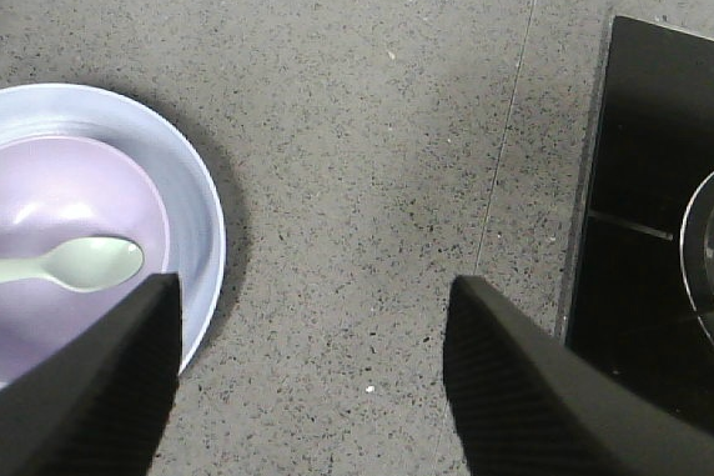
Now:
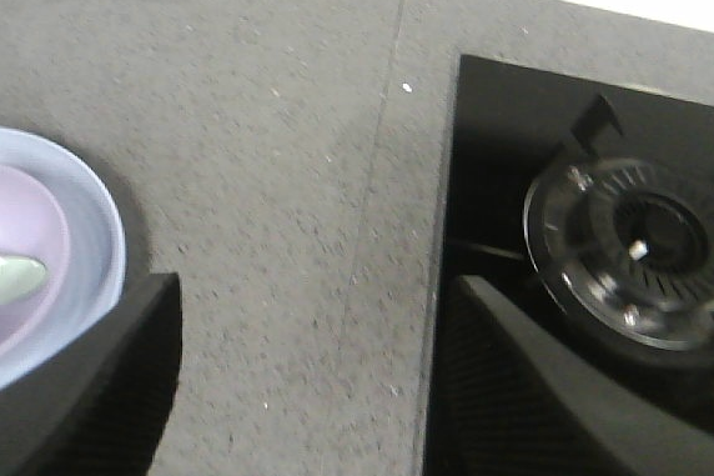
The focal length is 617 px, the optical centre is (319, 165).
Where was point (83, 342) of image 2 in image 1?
on the gripper
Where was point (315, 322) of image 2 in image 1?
[427, 338]
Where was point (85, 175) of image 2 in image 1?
[183, 150]
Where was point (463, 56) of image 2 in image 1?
[618, 19]
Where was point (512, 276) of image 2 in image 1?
[659, 301]
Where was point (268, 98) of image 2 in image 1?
[383, 61]
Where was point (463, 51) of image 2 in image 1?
[618, 12]
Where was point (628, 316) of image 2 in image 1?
out of view
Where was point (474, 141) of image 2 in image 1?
[625, 129]
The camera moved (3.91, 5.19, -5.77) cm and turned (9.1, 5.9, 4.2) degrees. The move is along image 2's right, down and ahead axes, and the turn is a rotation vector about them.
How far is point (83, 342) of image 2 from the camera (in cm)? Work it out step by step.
Same point in image 1: it moves with the camera, so can't triangulate
Depth ≈ 8.8 cm
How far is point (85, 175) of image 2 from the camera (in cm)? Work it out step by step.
Same point in image 1: (183, 150)
Lens distortion: small
Without the rotation = (183, 150) rotated by (-9.1, -5.9, -4.2) degrees = (116, 262)
Disparity in y = 262 − 175 = 87 px
Pixels from centre = 262 − 165 = 97 px
Depth = (focal length × move down − pixels from centre × move ahead) ÷ disparity = (617 × 5.19 − 97 × (-5.77)) ÷ 87 = (3202.23 − (-559.69)) ÷ 87 = 3761.92 ÷ 87 = 43.2 cm
